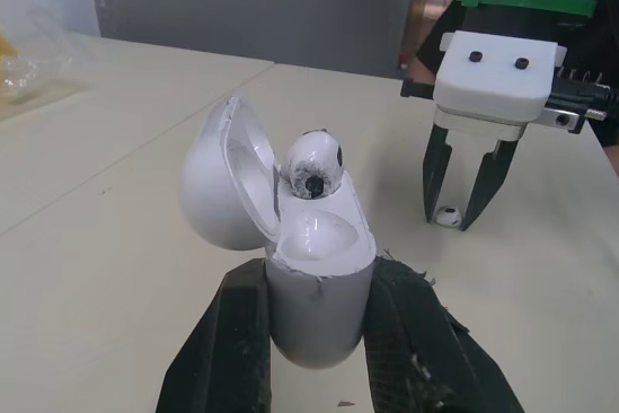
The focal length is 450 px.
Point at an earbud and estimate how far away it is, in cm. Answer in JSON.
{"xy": [312, 167], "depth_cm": 8.7}
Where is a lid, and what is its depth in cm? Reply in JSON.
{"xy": [229, 176], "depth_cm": 7.6}
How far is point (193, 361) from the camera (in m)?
0.066
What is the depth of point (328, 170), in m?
0.088
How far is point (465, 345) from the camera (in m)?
0.066
